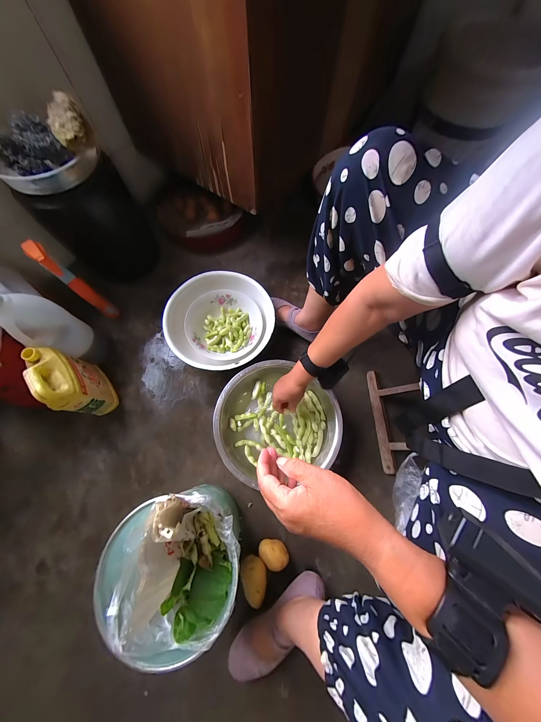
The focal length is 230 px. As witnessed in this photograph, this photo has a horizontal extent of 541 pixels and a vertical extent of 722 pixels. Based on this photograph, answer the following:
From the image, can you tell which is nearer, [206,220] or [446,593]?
[446,593]

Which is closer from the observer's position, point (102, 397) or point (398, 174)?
point (398, 174)

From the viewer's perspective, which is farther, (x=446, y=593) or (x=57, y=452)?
(x=57, y=452)

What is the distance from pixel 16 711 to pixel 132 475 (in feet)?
1.51

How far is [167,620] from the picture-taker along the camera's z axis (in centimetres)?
35.1

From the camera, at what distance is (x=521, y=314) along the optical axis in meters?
0.17

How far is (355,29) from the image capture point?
563 millimetres

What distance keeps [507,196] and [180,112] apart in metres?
0.75

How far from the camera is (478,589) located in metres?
0.16

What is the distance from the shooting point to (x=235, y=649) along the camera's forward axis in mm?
448

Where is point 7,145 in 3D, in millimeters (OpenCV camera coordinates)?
(-499, -409, 432)

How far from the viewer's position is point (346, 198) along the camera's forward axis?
33.1cm

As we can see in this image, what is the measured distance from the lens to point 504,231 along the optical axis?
0.17 meters

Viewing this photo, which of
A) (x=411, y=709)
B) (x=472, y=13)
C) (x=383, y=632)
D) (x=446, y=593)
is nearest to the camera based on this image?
(x=446, y=593)

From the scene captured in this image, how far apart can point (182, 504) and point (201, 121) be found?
82.8 cm

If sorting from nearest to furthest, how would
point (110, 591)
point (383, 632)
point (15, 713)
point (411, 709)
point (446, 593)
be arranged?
point (446, 593) → point (411, 709) → point (383, 632) → point (110, 591) → point (15, 713)

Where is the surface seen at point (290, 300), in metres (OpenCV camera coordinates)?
(0.066, -0.201, 0.764)

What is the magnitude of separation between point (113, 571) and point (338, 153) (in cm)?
129.1

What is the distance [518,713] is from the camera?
0.435 feet

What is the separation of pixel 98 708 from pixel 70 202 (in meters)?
1.06

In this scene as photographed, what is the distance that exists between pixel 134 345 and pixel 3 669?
73.5 cm

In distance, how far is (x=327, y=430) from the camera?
58.4cm

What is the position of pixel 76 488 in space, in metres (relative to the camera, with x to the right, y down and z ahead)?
(-0.480, 0.316, 0.565)
